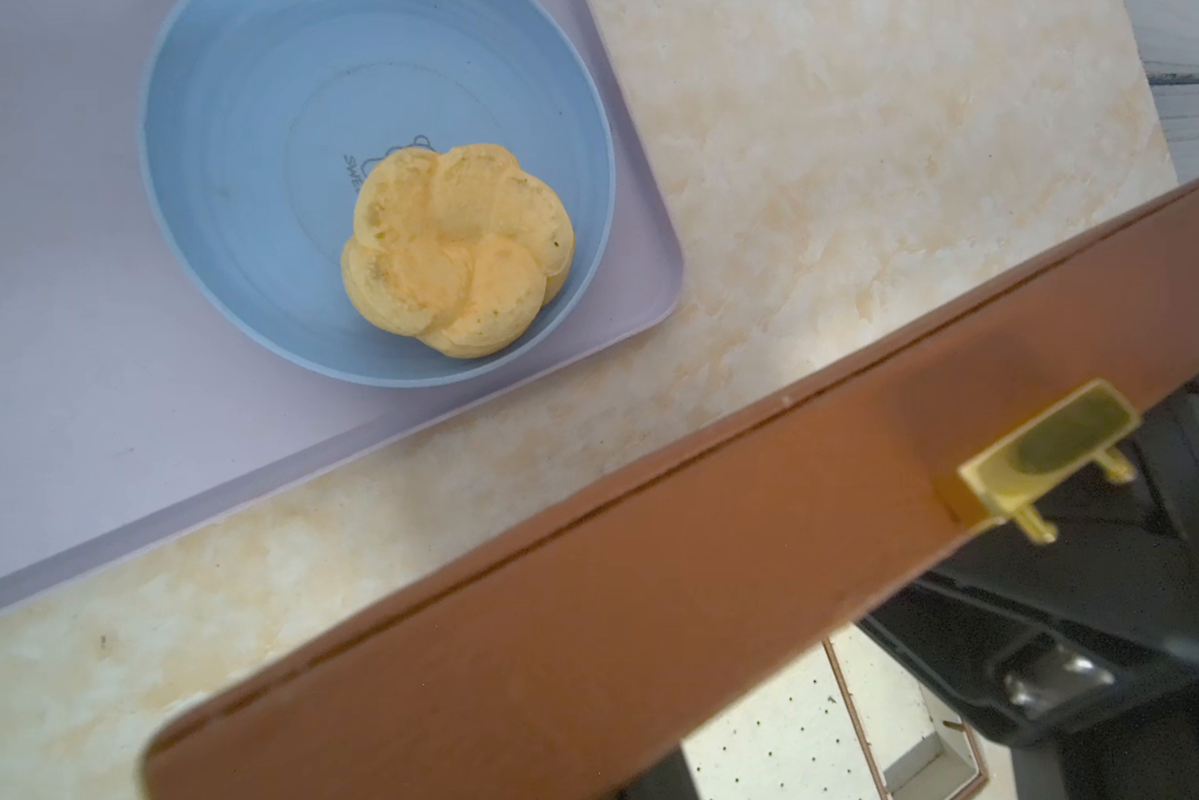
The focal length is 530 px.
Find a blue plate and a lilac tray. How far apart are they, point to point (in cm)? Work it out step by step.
Blue plate: at (351, 41), depth: about 25.1 cm
Lilac tray: at (54, 413), depth: about 21.4 cm
Offset in the image plane: about 19.1 cm
Depth offset = 25.1 - 21.4 = 3.7 cm
Distance = sqrt(offset in the image plane^2 + depth offset^2) = sqrt(19.1^2 + 3.7^2) = 19.5 cm
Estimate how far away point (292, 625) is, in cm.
23.7
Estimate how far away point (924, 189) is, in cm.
36.3
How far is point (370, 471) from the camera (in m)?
0.251
